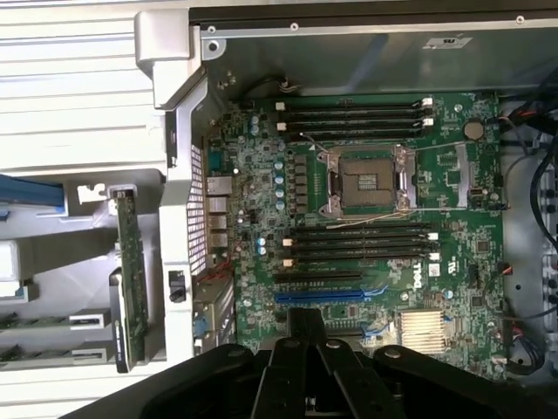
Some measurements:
Input: In the picture, is moving to the CPU socket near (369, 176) from the centre a move away from or towards the left edge?
Output: away from
Input: To centre the CPU socket by trimming the frame, which side should I trim, left or right?
Output: left
